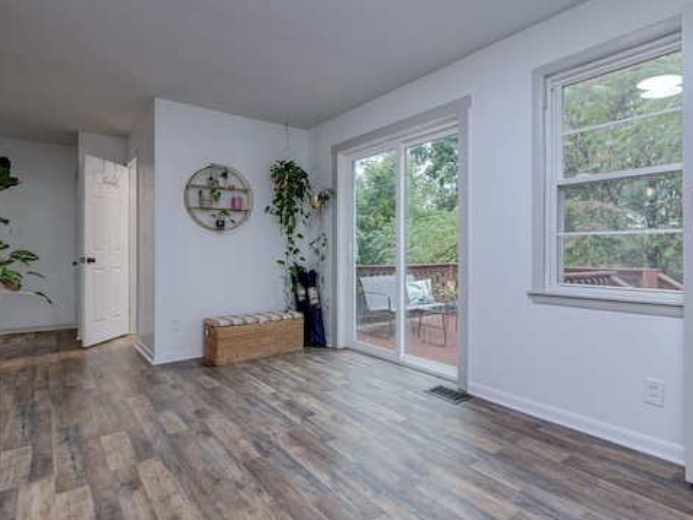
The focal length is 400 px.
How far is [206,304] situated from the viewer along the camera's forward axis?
12.9ft

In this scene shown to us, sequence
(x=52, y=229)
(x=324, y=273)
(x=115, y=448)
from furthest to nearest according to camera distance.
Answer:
(x=52, y=229) > (x=324, y=273) > (x=115, y=448)

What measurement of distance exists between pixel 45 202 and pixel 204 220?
2790 mm

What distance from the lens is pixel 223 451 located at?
205 cm

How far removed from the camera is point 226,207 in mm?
4061

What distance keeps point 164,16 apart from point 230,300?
251 cm

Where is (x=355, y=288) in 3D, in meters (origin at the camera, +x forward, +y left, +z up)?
(4.16, -0.09, -0.30)

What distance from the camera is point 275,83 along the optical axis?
3327 millimetres

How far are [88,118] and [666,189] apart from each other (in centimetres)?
494

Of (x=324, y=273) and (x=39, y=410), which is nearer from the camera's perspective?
(x=39, y=410)

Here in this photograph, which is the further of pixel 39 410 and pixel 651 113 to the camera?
pixel 39 410

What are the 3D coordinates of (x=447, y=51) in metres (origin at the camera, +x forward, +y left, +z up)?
(2.77, -0.70, 1.44)

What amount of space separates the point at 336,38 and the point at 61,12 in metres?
1.60

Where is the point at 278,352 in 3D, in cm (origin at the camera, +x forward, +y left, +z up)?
(395, 66, -90)

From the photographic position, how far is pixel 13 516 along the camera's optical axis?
155 cm

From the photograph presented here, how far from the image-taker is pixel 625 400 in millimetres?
2072

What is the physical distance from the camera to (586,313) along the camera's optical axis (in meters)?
2.23

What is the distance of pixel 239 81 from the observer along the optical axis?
3305 mm

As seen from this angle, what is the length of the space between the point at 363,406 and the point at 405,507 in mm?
1042

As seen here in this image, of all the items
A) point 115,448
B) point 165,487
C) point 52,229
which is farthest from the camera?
point 52,229

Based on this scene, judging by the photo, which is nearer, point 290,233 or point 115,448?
point 115,448

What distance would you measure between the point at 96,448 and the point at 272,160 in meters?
3.09

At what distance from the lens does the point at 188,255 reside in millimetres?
3846
